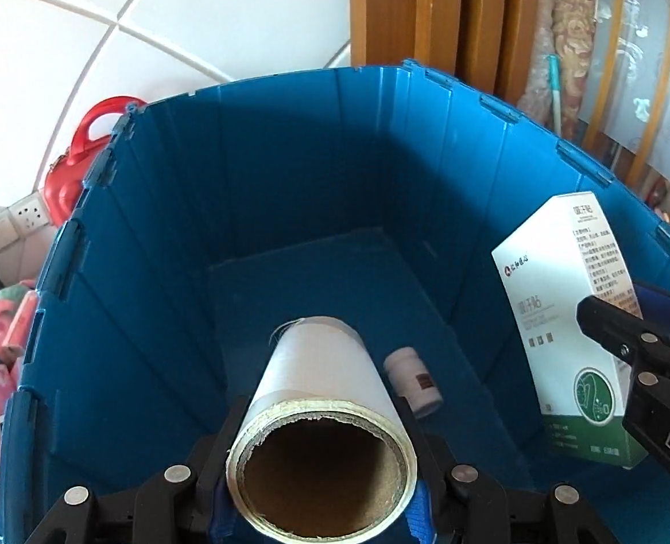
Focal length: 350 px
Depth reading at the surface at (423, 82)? 42.0 centimetres
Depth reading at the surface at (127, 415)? 15.7 centimetres
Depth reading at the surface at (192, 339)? 34.0 centimetres
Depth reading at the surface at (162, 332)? 25.9 centimetres
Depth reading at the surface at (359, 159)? 54.0 centimetres
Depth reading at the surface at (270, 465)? 9.2 centimetres
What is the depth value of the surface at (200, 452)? 8.1 centimetres
